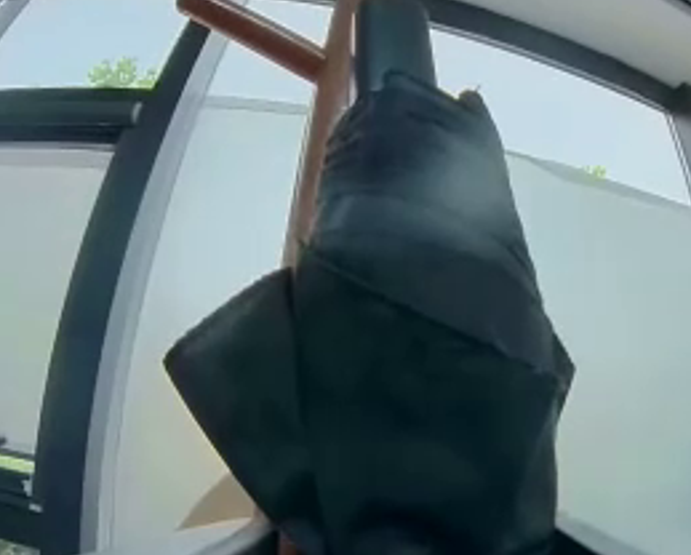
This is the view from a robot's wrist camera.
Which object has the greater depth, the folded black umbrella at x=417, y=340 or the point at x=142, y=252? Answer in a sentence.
In terms of distance to the camera, between the folded black umbrella at x=417, y=340 and the point at x=142, y=252 the larger belongs to the point at x=142, y=252.
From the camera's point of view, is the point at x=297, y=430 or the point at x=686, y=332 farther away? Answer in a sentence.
For the point at x=686, y=332 versus the point at x=297, y=430, the deeper object is the point at x=686, y=332.
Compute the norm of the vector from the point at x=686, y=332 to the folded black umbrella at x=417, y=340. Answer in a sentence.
From the point at x=686, y=332 to the folded black umbrella at x=417, y=340 it is 126.0 cm.
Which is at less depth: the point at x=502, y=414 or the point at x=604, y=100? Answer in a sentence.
Of the point at x=502, y=414 and the point at x=604, y=100, nearest the camera position is the point at x=502, y=414.
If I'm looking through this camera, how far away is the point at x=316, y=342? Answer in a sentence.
The depth of the point at x=316, y=342 is 8.6 cm.
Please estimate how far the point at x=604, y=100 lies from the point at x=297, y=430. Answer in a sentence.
The straight-line distance between the point at x=604, y=100 and the point at x=297, y=430 is 163.5 cm.
